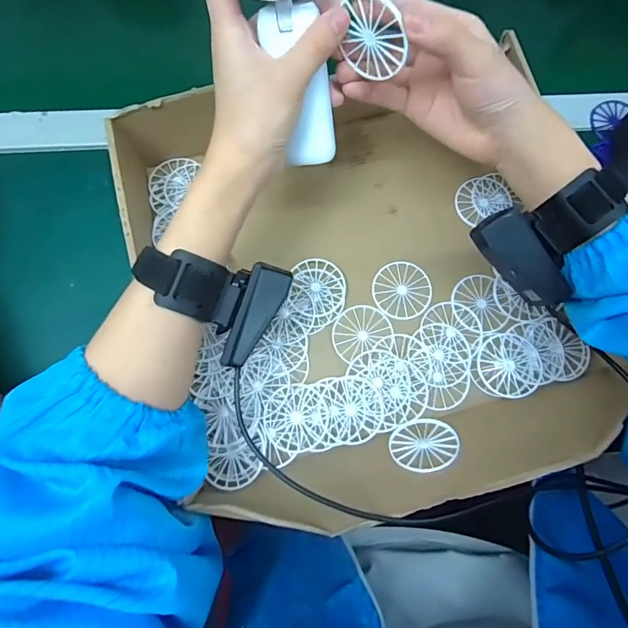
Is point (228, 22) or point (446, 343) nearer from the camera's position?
point (228, 22)

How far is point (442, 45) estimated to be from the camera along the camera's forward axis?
0.234 m

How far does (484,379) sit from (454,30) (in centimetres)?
25.7

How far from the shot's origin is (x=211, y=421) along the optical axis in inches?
14.32

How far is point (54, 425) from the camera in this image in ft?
0.817

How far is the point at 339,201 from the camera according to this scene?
41.6 centimetres

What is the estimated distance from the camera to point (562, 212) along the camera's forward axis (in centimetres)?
27.6

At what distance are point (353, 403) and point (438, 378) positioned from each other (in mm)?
72

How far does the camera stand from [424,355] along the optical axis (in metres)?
0.374

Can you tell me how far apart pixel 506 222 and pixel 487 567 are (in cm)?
34.0

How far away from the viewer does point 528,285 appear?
0.295m

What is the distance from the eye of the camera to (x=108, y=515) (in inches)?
8.86

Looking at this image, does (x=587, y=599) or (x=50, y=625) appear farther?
(x=587, y=599)

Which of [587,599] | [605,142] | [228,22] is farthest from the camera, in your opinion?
[605,142]

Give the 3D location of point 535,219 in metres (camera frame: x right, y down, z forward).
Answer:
(0.147, -0.063, 0.285)

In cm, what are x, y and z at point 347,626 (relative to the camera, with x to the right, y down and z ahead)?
(2.4, 21.3, 33.8)

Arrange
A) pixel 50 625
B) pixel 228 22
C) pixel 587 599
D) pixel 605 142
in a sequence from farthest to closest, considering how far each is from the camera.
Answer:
pixel 605 142, pixel 587 599, pixel 228 22, pixel 50 625

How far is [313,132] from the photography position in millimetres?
293

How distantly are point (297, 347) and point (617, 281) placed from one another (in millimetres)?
233

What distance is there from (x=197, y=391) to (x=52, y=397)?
0.410 ft

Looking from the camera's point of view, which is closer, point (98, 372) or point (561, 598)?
point (98, 372)

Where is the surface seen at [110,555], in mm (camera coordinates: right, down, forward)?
(-95, 111, 230)

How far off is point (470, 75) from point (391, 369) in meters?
0.224
